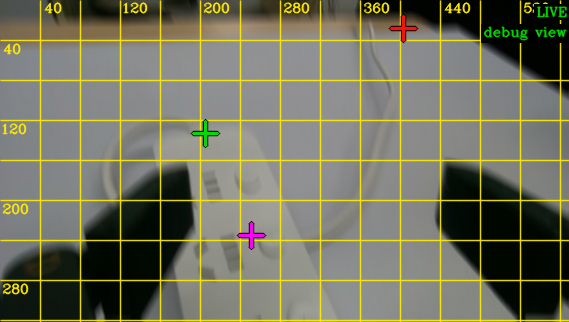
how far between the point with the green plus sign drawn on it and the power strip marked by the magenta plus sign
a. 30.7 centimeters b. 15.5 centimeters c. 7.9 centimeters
c
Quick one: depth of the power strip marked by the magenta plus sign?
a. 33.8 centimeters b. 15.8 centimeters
b
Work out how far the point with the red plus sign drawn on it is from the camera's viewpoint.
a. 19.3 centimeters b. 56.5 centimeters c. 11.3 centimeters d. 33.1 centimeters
b
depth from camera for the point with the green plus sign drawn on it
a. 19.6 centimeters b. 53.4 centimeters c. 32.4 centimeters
a
